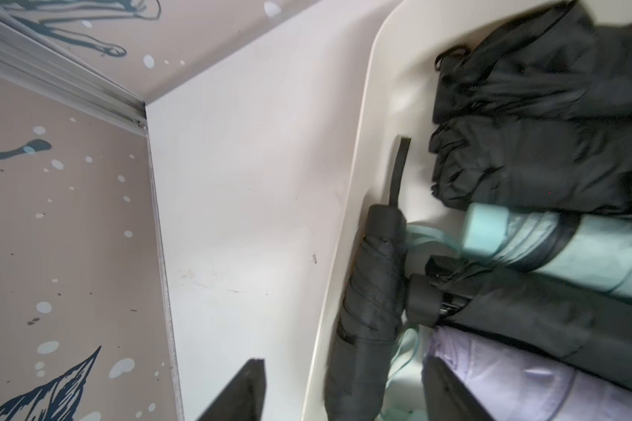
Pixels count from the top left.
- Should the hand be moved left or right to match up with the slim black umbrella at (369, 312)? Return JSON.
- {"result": "right"}
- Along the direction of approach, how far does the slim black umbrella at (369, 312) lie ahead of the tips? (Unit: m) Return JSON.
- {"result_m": 0.07}
